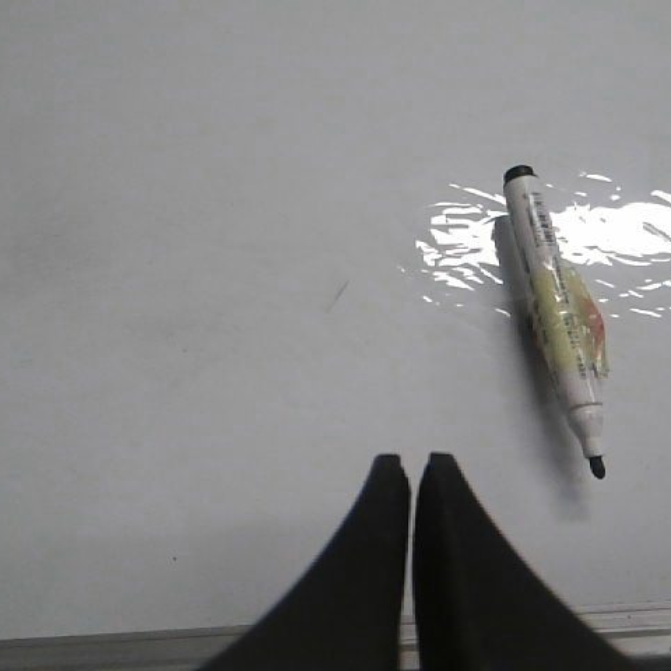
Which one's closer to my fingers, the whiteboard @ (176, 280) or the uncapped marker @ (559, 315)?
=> The uncapped marker
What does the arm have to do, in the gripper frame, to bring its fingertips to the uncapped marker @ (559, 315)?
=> Right 5.9 cm, then down 2.3 cm, then forward 14.8 cm
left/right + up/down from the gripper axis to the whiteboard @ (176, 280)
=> Left 9.9 cm, then down 2.2 cm
